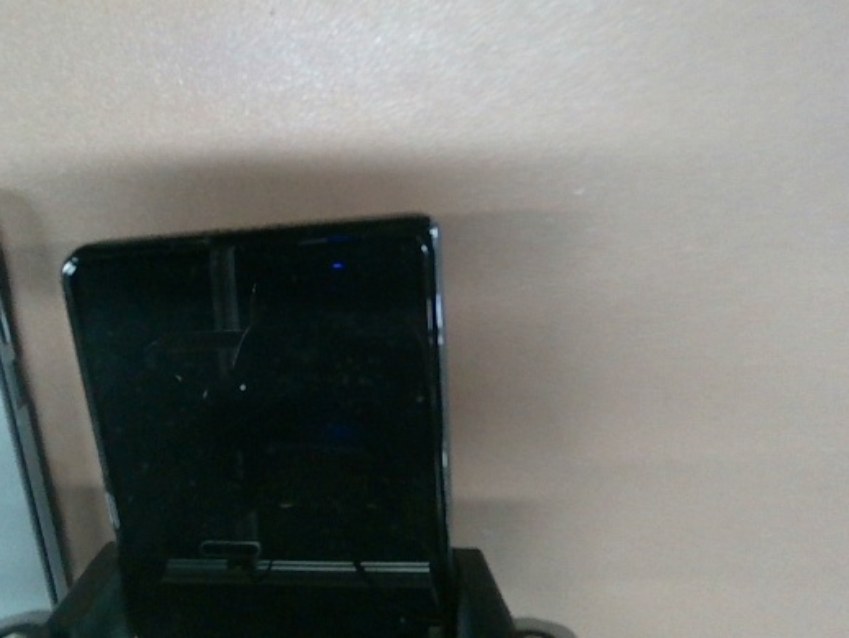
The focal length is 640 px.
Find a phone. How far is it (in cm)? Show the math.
Pixel: (263, 364)
Endpoints: (111, 497), (446, 469)
Size in pixels = √((446 − 111)² + (497 − 469)²) = 336 px
Real size ≈ 7.2 cm
Distance from the camera = focal length × real size ÷ size in pixels = 640 × 7.2 ÷ 336 = 13.7 cm
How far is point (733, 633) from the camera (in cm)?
17.6
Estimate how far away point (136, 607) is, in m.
0.143
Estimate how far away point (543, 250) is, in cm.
14.6
